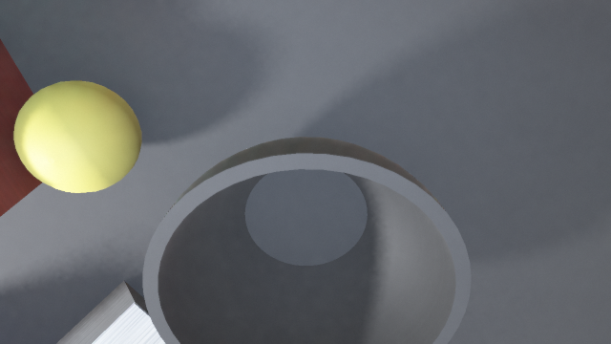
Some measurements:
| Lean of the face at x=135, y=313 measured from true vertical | 52 deg |
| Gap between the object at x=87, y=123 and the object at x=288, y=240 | 1.0 inches |
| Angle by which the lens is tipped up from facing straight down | 26 deg |
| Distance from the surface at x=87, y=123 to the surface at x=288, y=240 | 3.7 inches |
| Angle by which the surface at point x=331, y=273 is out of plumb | 39 deg |
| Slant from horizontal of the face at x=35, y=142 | 22 deg |
